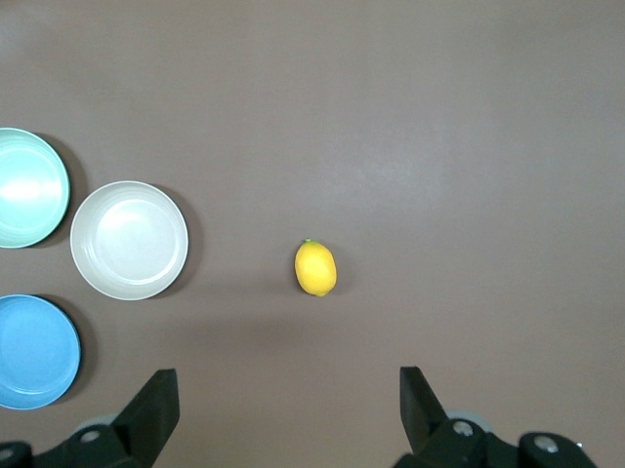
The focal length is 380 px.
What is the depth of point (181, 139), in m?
0.634
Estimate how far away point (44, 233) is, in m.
0.626
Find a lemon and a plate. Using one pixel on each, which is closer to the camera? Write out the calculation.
Lemon: pixel (315, 268), depth ~ 57.4 cm
Plate: pixel (33, 175), depth ~ 63.2 cm
Depths: 57.4 < 63.2
Answer: lemon
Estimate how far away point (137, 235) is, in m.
0.636
